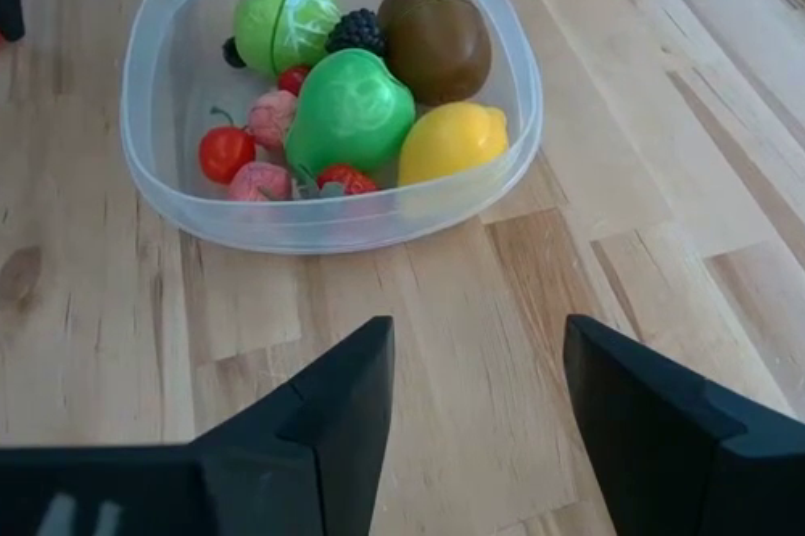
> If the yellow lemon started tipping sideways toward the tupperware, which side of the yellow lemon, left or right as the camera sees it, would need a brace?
left
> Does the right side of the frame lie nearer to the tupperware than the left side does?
no
